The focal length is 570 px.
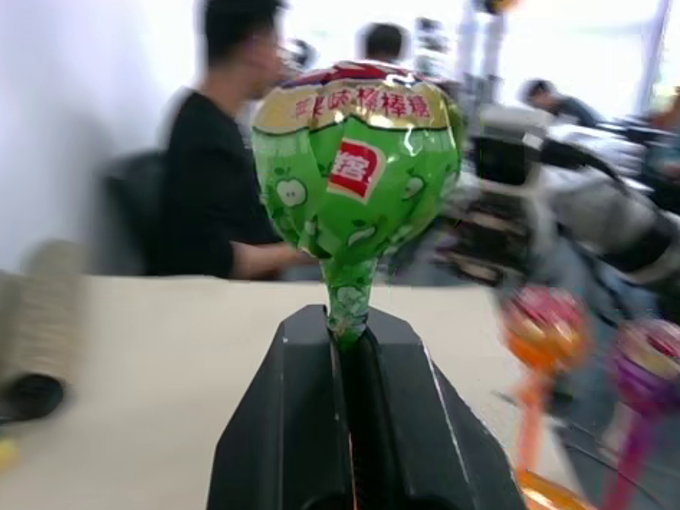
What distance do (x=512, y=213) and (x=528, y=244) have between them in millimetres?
24

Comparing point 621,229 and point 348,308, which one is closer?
point 348,308

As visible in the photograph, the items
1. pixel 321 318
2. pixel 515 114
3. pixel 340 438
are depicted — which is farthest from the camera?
pixel 515 114

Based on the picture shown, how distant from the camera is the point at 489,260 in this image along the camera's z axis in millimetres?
409

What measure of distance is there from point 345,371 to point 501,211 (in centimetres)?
33.4

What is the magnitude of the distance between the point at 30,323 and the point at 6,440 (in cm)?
15.3

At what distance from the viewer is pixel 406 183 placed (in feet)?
0.264

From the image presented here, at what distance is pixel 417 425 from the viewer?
65 mm

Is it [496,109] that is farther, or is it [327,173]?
[496,109]

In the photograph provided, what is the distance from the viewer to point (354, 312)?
85 mm

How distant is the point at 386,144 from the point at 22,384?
57.3 centimetres

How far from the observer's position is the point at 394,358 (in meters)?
0.078

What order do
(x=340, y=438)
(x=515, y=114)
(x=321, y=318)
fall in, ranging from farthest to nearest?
(x=515, y=114), (x=321, y=318), (x=340, y=438)

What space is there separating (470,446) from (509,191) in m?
0.348

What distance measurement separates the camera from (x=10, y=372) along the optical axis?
1.683 feet

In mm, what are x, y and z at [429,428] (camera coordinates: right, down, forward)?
(10, 20, 65)

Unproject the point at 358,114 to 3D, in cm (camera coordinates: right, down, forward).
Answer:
(0.2, -1.9, 8.1)

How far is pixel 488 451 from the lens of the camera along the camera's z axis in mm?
64

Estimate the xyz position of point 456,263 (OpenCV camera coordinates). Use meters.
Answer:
(0.083, 0.007, 0.421)

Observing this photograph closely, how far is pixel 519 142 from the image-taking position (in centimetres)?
38.2

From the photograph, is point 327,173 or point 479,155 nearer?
point 327,173

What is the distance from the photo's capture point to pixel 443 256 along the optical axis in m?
0.421

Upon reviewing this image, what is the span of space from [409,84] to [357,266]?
28mm
